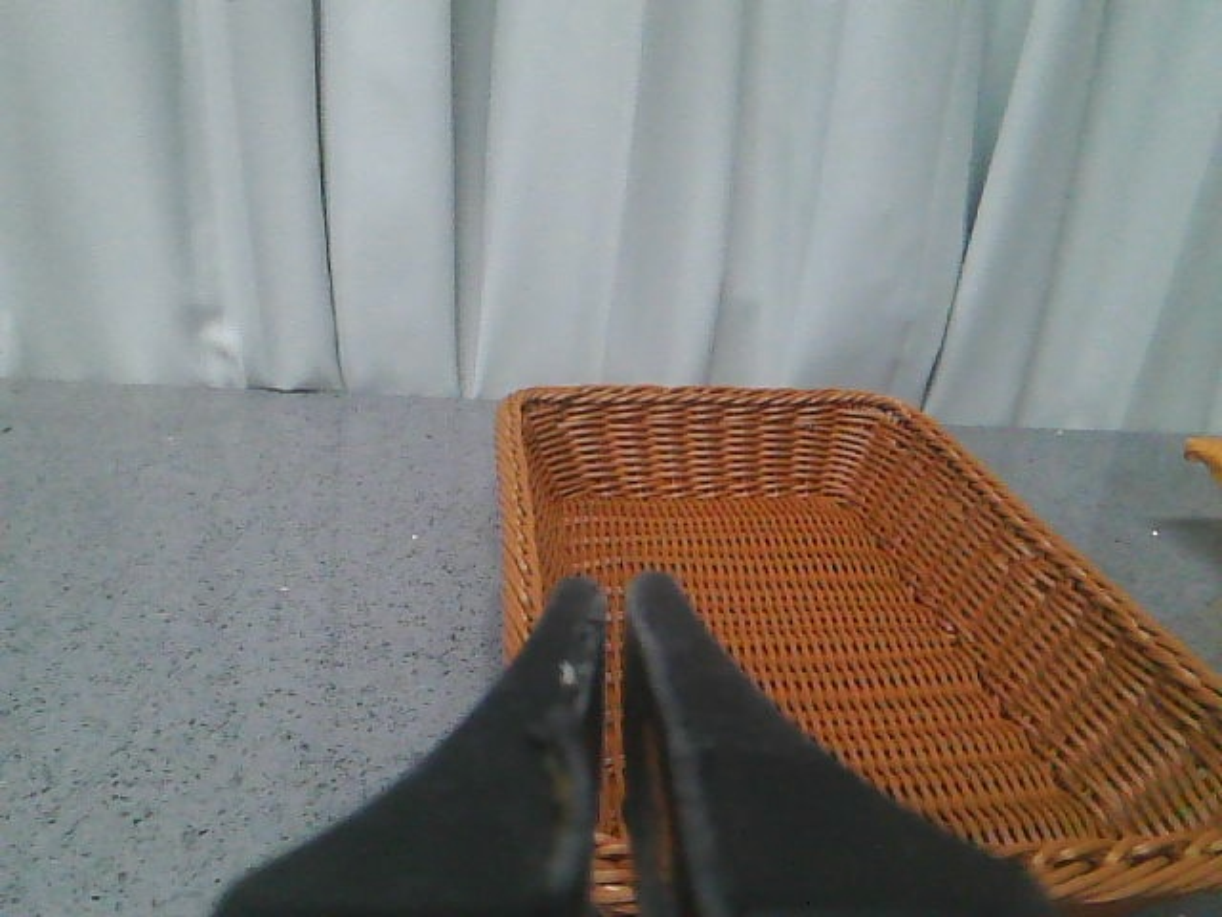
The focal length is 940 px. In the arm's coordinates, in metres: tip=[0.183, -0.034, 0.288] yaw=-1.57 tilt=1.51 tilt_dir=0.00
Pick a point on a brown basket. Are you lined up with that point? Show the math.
Brown basket: at (867, 572)
Going straight down, the gripper lands: below the picture
Error right in the picture ≈ 0.154 m
Error up in the picture ≈ 0.309 m
Picture right, in the arm's axes = (cos(yaw), sin(yaw)) = (cos(-1.57), sin(-1.57)) = (0.001, -1.000)
Picture up, in the arm's axes = (-sin(yaw), cos(yaw)) = (1.000, 0.001)
Move = error right × picture right + error up × picture up = 0.154 × (0.001, -1.000) + 0.309 × (1.000, 0.001) = (0.309, -0.154) m
Target = tip + move = (0.183, -0.034) + (0.309, -0.154) = (0.492, -0.188) m
Length of the move = √(0.309² + (-0.154)²) = 0.345 m
Lined up (within 0.02 m)? 0.345 ≥ 0.02, so no
